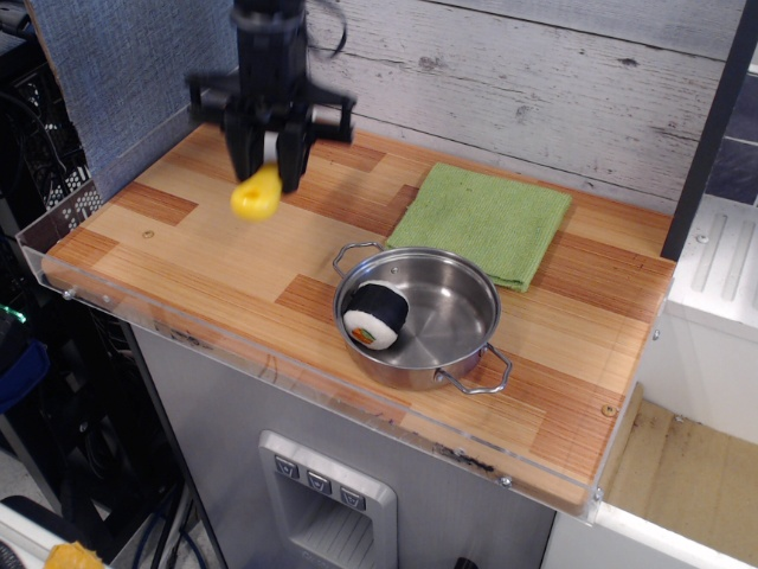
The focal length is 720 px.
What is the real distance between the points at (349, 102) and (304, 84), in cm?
3.4
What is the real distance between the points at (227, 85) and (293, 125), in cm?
4.5
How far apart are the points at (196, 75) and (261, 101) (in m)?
0.049
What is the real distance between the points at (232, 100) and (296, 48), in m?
0.051
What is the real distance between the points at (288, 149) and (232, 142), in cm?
3.5
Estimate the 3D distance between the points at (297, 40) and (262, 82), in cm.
3.3
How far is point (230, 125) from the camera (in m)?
0.431
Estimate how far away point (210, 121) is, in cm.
44.3
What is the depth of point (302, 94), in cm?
42.5
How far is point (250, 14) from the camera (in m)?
0.389
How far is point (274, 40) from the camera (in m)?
0.396
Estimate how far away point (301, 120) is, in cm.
43.0
